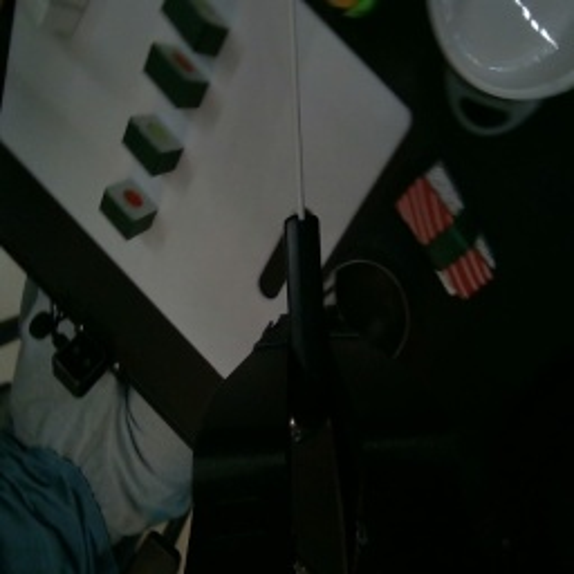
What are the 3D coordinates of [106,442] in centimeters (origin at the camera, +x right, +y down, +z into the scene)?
(-33.9, 22.0, 65.0)

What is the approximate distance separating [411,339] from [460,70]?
0.558 feet

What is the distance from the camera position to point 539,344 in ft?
0.930

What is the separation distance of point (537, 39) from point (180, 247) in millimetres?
319

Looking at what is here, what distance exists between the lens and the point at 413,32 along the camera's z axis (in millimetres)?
257

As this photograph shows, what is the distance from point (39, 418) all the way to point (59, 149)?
1.597ft

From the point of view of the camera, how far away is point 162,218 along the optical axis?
36.2 cm

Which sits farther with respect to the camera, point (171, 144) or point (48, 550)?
point (48, 550)

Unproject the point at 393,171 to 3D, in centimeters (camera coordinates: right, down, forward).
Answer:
(8.5, -6.9, 28.5)

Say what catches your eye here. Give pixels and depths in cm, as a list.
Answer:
- round pinkish-white pot (512, 41): 22.2 cm

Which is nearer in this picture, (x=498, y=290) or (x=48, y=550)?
(x=498, y=290)

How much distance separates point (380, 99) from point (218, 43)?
13.9 cm

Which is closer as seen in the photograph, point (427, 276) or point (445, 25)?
point (445, 25)

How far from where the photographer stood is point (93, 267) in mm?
411

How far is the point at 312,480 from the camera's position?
38.9 cm

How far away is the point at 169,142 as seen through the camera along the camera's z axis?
322 mm

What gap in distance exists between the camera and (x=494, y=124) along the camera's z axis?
0.838 feet

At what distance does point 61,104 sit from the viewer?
1.199 feet
